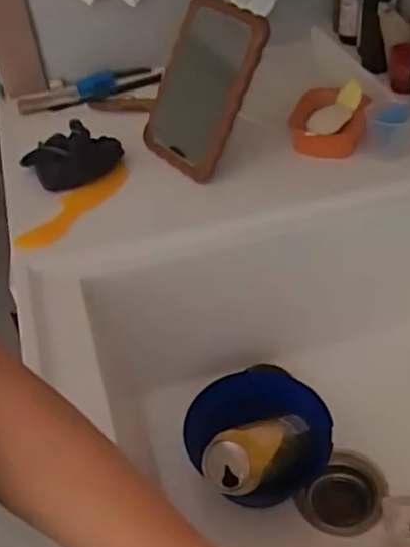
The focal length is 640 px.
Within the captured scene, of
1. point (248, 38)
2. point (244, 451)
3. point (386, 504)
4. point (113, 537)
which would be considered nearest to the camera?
point (113, 537)

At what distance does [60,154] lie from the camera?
3.012ft

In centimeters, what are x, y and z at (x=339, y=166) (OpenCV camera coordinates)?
(18.7, -14.8, 90.2)

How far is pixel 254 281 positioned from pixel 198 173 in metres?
0.17

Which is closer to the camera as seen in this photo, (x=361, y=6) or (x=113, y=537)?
(x=113, y=537)

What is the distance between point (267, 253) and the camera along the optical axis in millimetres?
840

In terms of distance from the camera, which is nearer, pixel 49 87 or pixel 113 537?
pixel 113 537

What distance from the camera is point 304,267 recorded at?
2.813 feet

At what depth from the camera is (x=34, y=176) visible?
2.995 ft

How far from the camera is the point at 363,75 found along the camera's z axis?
101.8cm

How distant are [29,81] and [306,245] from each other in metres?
0.60

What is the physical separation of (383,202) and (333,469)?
354mm

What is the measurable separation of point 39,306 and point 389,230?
0.44m

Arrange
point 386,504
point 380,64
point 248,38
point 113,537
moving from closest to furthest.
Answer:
point 113,537, point 386,504, point 248,38, point 380,64

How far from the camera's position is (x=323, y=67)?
1.10m

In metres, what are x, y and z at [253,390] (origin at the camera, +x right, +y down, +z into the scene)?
(0.061, 0.146, 0.792)

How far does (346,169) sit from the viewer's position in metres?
0.90

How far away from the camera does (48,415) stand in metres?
0.38

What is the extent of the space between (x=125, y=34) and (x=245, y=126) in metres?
0.34

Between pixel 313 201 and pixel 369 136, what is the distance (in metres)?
0.14

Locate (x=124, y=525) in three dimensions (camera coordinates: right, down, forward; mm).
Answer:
(-48, 148, 372)

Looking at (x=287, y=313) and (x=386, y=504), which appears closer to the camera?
(x=386, y=504)

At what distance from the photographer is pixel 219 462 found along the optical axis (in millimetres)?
642
